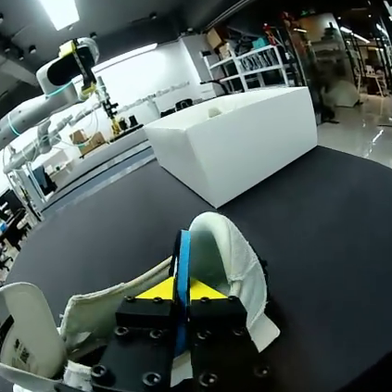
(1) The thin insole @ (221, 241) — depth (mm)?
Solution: I'd say 95 mm.
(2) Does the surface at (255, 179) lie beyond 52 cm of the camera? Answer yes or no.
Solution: no
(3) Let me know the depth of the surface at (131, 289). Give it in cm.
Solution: Roughly 12.6 cm from the viewpoint.
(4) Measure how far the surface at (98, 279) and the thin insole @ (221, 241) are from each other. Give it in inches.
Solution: I get 10.5 in.
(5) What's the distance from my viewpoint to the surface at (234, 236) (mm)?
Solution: It's 96 mm away.
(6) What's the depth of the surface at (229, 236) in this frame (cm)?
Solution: Depth: 9.5 cm.
